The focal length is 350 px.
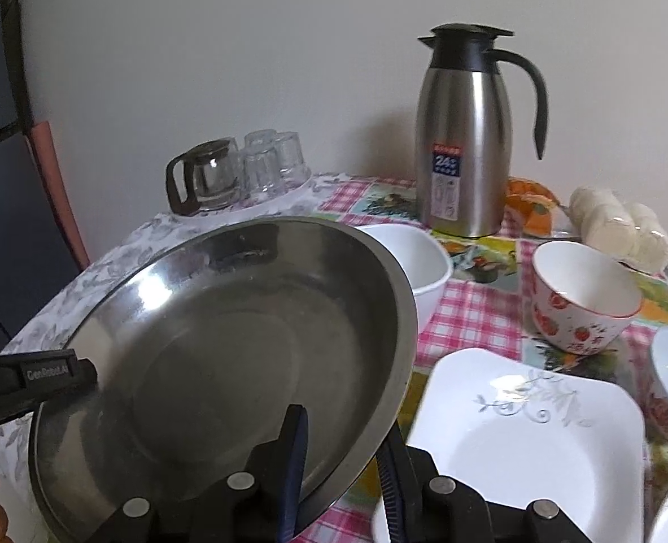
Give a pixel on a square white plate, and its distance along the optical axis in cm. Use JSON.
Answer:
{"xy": [529, 437], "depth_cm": 18.9}

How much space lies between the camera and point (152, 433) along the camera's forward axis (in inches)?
6.30

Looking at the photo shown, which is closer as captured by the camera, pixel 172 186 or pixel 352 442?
pixel 352 442

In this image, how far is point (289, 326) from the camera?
7.57 inches

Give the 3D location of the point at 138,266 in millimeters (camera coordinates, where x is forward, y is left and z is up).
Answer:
(456, 288, 17)

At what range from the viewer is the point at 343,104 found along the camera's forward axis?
0.60 m

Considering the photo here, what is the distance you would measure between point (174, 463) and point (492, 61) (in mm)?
476

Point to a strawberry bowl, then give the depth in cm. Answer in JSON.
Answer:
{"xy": [580, 307], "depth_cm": 21.1}

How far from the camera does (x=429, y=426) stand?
7.58 inches

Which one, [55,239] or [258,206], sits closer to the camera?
[258,206]

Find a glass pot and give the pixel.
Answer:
(204, 177)

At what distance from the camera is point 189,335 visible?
8.32 inches

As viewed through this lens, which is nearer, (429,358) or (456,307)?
(429,358)

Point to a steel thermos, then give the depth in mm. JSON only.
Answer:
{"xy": [467, 137], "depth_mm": 363}

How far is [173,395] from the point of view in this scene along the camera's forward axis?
0.18m

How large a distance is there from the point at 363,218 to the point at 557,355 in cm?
31.5

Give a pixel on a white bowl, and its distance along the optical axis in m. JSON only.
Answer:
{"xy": [416, 261], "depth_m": 0.321}

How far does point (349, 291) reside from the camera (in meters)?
0.18

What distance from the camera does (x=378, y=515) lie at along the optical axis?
142mm

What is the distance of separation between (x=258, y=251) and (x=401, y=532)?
0.20 m

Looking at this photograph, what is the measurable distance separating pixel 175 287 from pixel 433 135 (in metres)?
0.33

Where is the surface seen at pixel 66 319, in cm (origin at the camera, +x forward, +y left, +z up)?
(37.2, 36.9, -4.9)
